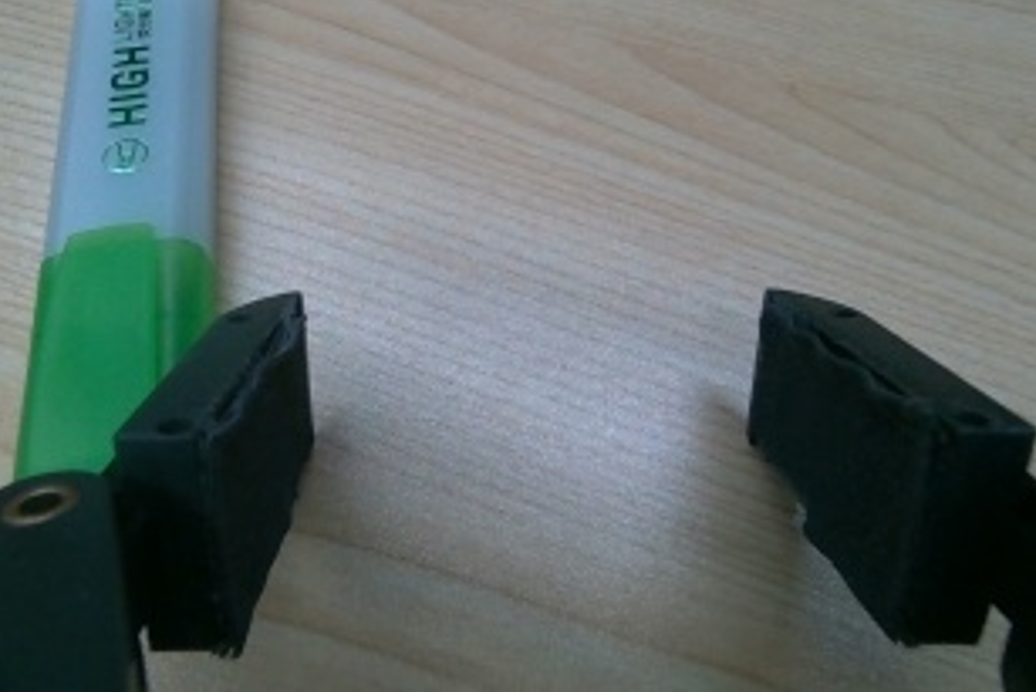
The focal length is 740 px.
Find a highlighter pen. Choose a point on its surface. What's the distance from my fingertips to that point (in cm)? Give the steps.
Where the fingertips would meet: pixel (525, 329), depth ≈ 11.2 cm
Highlighter pen: pixel (129, 268), depth ≈ 10.7 cm
Ahead = object depth − fingertip depth = 10.7 − 11.2 = -0.5 cm
Right of the fingertips ≈ -5.8 cm
Down from the fingertips ≈ -0.9 cm
Straight-line distance = √(ahead² + right² + down²) = √((-0.5)² + (-5.8)² + (-0.9)²) = 5.9 cm
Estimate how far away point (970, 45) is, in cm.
15.0
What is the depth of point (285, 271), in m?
0.124
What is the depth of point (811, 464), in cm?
7.9
